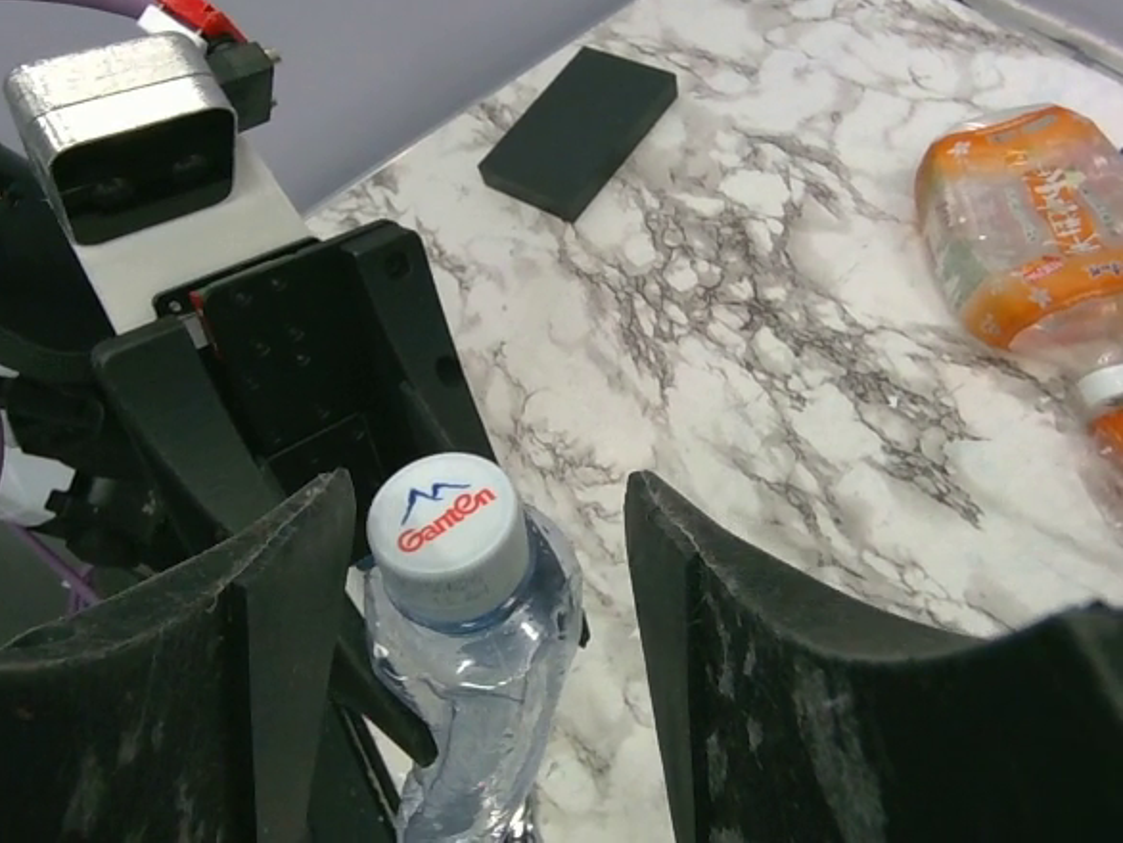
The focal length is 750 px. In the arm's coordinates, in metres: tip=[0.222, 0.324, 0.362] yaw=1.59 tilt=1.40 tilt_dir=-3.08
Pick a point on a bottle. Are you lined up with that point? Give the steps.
Bottle: at (474, 583)
Spot straight below the gripper: (491, 493)
Error right in the picture ≈ -0.003 m
Error up in the picture ≈ -0.018 m
Picture right, in the arm's axes = (cos(yaw), sin(yaw)) = (cos(1.59), sin(1.59)) = (-0.019, 1.000)
Picture up, in the arm's axes = (-sin(yaw), cos(yaw)) = (-1.000, -0.019)
Move = error right × picture right + error up × picture up = -0.003 × (-0.019, 1.000) + (-0.018) × (-1.000, -0.019) = (0.018, -0.003) m
New position = tip + move = (0.222, 0.324) + (0.018, -0.003) = (0.240, 0.321) m
Length of the move = √(0.018² + (-0.003)²) = 0.018 m
Lined up (within 0.02 m)? 0.018 < 0.02, so yes
